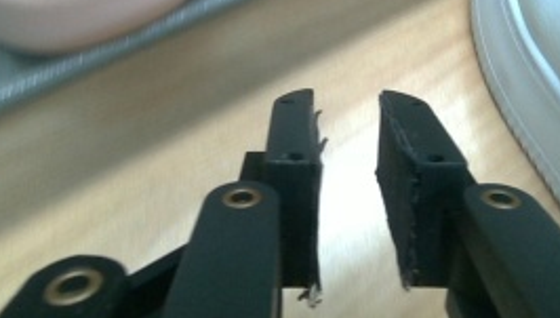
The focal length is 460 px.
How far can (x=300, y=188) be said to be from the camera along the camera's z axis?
82 millimetres

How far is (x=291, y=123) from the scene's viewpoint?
9.6 centimetres

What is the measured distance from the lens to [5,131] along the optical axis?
17.0cm

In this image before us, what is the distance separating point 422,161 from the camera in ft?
0.265

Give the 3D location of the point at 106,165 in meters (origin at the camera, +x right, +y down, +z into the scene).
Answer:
(-0.060, 0.002, 0.164)

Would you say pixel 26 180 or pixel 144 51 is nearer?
pixel 26 180

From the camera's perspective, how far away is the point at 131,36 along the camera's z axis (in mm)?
182

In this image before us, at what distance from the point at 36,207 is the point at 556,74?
178 mm

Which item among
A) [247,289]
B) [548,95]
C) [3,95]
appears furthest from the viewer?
[3,95]

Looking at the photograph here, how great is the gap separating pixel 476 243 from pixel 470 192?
0.010 metres

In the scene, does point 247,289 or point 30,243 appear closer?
point 247,289

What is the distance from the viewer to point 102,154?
0.543 ft

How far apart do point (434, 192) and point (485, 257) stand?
0.057 feet

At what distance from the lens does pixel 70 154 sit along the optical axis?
16.6 centimetres

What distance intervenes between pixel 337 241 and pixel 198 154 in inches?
2.26

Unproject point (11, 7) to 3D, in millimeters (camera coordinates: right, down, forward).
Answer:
(-89, -51, 157)

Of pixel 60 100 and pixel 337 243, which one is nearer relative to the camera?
pixel 337 243

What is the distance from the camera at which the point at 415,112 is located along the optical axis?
10.0 centimetres

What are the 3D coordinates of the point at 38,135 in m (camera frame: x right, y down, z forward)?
(-0.085, -0.008, 0.169)

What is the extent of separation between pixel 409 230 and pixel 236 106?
0.104 meters

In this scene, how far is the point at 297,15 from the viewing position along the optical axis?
0.647ft

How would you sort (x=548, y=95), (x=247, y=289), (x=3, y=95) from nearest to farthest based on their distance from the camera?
(x=247, y=289), (x=548, y=95), (x=3, y=95)

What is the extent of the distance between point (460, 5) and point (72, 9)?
16.1cm
